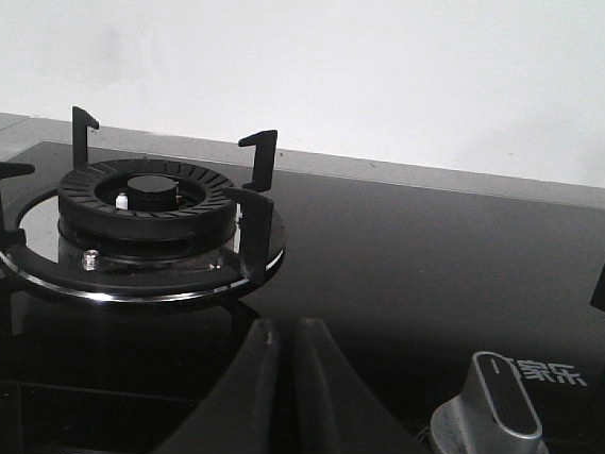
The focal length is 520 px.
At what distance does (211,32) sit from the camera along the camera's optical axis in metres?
0.537

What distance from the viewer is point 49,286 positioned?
268 mm

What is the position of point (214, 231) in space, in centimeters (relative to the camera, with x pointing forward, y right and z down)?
(31.0, -5.2, 0.3)

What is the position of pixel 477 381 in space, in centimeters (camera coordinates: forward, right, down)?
(19.4, 6.3, 5.5)

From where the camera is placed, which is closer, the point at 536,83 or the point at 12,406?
the point at 12,406

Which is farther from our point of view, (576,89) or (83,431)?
(576,89)

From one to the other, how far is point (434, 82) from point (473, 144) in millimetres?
84

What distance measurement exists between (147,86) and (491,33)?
0.366 meters

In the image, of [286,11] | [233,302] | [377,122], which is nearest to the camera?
[233,302]

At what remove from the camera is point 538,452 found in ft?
0.652

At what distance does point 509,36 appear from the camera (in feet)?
1.785

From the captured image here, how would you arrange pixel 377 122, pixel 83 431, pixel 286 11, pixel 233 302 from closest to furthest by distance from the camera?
1. pixel 83 431
2. pixel 233 302
3. pixel 286 11
4. pixel 377 122

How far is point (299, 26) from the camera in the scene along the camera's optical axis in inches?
21.09

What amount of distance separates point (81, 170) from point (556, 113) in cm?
48.9

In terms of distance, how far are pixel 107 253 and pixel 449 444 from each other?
0.197 metres

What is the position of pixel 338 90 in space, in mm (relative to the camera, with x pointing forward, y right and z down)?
(563, 39, -147)

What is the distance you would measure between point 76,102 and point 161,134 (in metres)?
0.097

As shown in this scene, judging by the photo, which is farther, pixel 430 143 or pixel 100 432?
pixel 430 143

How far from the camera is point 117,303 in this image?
10.49 inches

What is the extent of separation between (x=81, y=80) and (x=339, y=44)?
279mm

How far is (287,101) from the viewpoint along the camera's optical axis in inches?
22.32

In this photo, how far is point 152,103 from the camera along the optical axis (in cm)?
56.7

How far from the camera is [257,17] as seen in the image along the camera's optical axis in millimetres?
531
